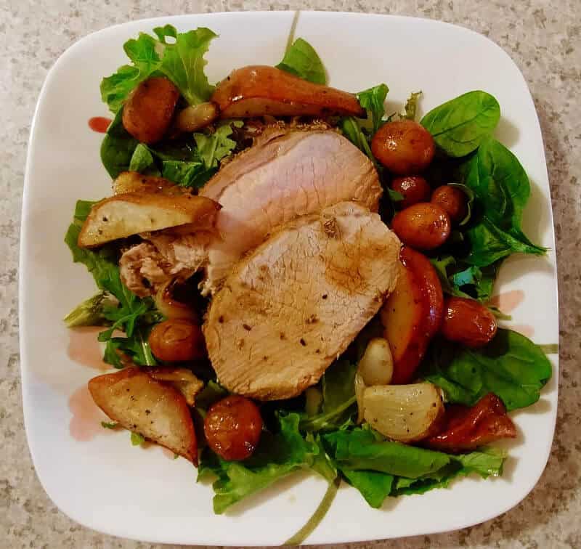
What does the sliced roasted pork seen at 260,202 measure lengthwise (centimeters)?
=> ~12.7 centimeters
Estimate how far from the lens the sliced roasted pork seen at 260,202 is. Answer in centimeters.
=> ~41.2 centimeters
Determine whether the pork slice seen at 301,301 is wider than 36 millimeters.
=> Yes
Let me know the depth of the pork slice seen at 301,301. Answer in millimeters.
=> ~403 millimeters
